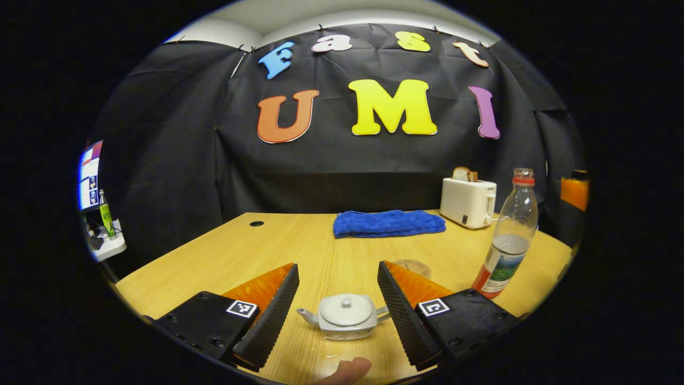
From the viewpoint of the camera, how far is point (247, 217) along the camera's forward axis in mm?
605

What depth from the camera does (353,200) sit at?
652mm

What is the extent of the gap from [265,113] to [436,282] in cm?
89.7

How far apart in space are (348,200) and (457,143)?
0.524m

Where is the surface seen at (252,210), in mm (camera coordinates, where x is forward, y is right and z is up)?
(709, -403, -80)

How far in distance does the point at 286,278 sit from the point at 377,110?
67.8cm

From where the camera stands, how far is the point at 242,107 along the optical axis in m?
0.651

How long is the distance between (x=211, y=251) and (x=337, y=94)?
2.531 feet

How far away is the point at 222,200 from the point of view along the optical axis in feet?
2.276

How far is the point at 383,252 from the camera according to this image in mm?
357

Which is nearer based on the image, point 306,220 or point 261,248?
point 261,248

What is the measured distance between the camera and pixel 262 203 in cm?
70.3

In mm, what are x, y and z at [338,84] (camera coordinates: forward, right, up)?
(604, -8, 549)

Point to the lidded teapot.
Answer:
[344,317]

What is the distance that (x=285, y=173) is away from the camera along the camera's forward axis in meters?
0.655

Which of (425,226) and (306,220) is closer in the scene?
(425,226)

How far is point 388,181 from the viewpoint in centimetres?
61.6

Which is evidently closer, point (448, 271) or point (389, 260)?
point (448, 271)
